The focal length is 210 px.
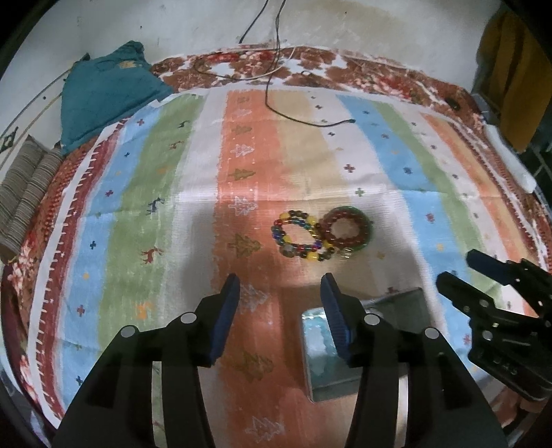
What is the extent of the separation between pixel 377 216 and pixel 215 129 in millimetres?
357

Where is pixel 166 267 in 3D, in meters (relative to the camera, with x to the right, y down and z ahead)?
(-0.148, 0.053, 0.247)

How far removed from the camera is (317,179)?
0.34 meters

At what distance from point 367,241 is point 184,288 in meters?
0.25

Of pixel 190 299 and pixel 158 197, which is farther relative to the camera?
pixel 158 197

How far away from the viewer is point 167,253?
10.14 inches

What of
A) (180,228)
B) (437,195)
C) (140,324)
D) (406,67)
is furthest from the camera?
(406,67)

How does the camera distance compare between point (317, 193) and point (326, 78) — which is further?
point (326, 78)

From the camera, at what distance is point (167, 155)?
356 millimetres

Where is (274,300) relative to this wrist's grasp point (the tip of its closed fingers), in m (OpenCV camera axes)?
(-0.006, 0.050, 0.106)

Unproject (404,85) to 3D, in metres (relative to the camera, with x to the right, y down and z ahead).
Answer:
(0.519, -0.591, 0.623)

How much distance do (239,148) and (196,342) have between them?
1.186 ft

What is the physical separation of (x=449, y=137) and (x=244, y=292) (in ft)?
2.56

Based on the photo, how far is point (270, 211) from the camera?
304 mm

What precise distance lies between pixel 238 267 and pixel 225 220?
7.4cm

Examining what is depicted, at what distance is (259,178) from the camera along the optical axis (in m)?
0.34

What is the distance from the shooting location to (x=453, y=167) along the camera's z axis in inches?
16.32

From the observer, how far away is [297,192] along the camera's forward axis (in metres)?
0.33

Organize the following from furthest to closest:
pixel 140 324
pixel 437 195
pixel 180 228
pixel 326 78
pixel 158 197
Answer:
pixel 326 78, pixel 437 195, pixel 158 197, pixel 180 228, pixel 140 324

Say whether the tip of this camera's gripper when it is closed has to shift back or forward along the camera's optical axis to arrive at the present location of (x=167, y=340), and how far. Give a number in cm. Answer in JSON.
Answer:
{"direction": "back", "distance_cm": 6.8}

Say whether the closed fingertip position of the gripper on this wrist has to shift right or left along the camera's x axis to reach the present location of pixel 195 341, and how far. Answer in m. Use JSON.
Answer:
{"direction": "left", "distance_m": 0.031}

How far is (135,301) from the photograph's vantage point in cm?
21.8

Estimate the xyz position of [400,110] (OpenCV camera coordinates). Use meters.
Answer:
(0.400, -0.385, 0.539)

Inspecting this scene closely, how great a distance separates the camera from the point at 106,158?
357mm

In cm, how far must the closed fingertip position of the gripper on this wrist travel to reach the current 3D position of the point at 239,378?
14.3

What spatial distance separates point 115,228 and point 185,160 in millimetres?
174
